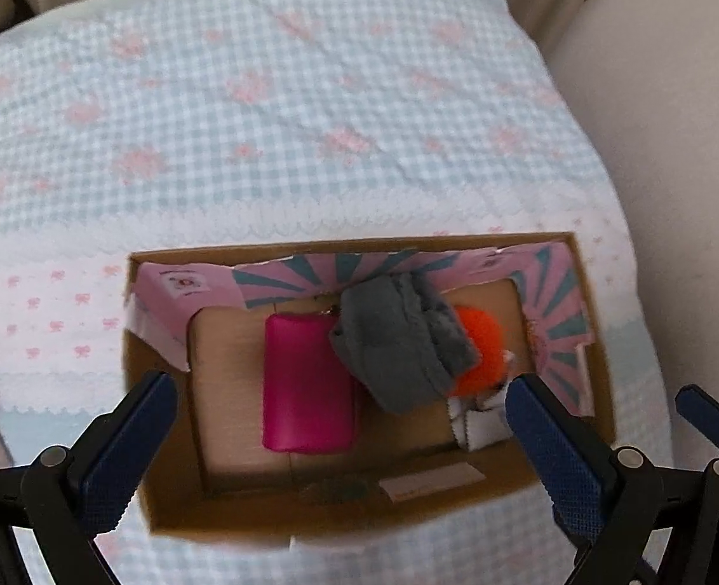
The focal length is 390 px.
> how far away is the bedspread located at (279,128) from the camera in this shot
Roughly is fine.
352 mm
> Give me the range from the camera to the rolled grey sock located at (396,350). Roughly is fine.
229 mm
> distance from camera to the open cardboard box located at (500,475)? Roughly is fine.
223 mm
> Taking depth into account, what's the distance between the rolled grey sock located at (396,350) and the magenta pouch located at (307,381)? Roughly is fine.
69 mm
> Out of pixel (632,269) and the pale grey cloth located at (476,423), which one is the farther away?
pixel (632,269)
